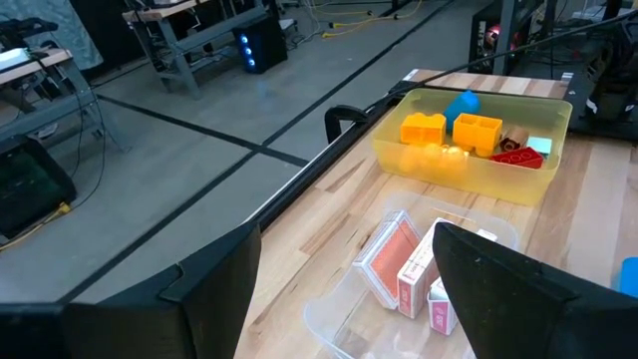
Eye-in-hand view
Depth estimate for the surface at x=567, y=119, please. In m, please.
0.456 metres.
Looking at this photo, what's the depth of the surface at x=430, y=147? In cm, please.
47.7 centimetres.
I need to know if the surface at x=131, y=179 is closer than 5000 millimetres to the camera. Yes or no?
Yes.
